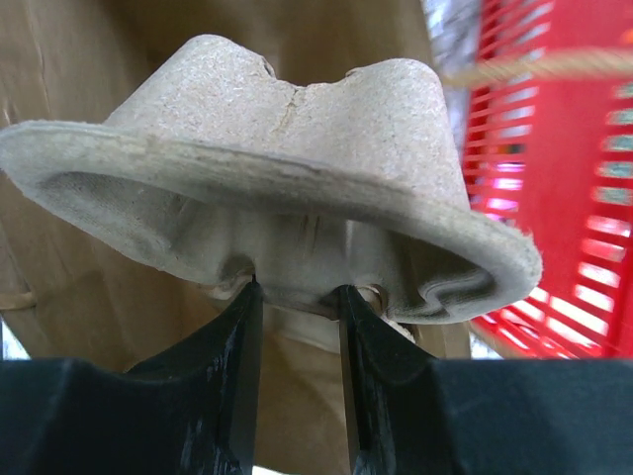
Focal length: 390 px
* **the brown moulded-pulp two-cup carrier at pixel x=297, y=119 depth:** 3.0 in
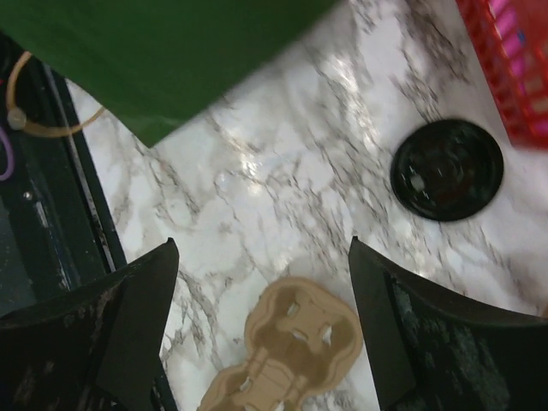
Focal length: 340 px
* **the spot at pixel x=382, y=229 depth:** 13.2 in
